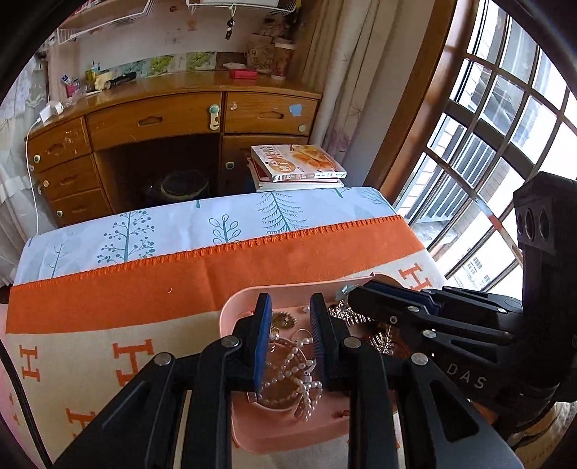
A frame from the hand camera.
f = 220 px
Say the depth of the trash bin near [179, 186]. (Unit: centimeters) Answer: 93 centimetres
